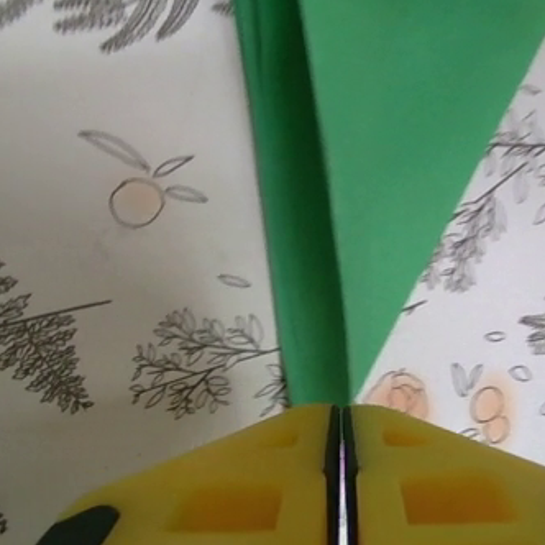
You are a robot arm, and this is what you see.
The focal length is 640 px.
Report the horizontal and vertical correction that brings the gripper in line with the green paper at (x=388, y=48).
Right by 1.0 centimeters / up by 4.2 centimeters.

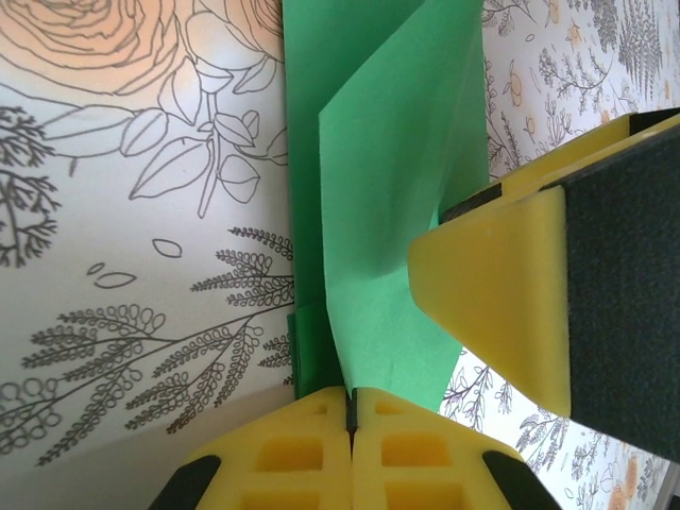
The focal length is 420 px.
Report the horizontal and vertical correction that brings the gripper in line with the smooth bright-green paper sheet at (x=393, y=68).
Right by 1.1 centimeters / up by 6.9 centimeters.

